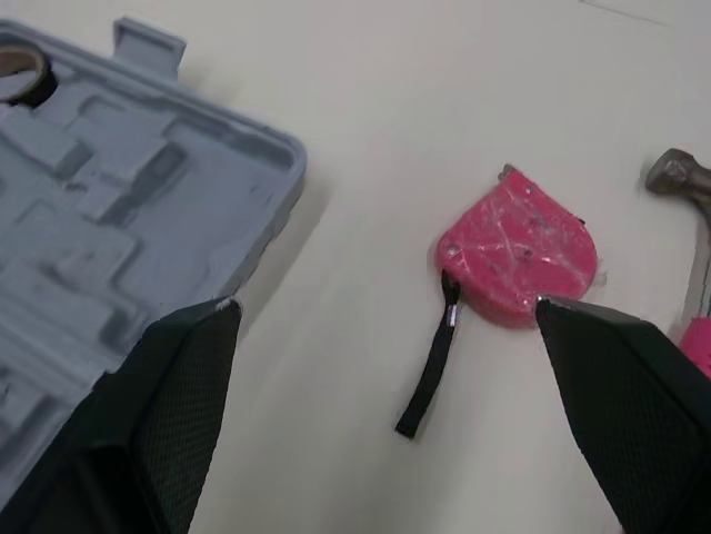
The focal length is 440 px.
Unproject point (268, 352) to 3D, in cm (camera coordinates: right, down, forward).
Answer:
(-3.7, 3.3, 18.1)

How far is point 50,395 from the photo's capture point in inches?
6.51

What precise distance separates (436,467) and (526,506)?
0.114 ft

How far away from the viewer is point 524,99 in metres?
0.238

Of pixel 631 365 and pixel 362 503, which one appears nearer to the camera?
pixel 631 365

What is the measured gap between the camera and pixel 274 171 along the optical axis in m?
0.210

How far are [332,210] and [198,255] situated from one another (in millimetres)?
65

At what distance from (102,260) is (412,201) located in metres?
0.143

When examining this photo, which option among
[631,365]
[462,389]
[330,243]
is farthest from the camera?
[330,243]

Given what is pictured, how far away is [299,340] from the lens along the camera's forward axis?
7.22 inches

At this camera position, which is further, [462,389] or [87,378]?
[462,389]

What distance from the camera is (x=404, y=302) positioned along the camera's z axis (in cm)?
19.2

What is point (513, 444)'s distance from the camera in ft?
0.551

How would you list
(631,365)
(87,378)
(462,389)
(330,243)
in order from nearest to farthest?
(631,365) → (87,378) → (462,389) → (330,243)

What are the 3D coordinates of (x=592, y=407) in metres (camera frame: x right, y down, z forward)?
(0.043, 0.025, 0.079)

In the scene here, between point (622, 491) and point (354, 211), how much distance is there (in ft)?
0.519

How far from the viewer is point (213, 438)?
0.280 feet

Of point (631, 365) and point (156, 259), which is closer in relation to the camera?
point (631, 365)

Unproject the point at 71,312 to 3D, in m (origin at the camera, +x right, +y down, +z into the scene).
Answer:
(-0.111, 0.015, 0.166)

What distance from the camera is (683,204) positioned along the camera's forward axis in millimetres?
212

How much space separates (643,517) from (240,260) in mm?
149

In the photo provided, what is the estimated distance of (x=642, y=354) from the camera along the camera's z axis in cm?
6.7

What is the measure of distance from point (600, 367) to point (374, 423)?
0.110m
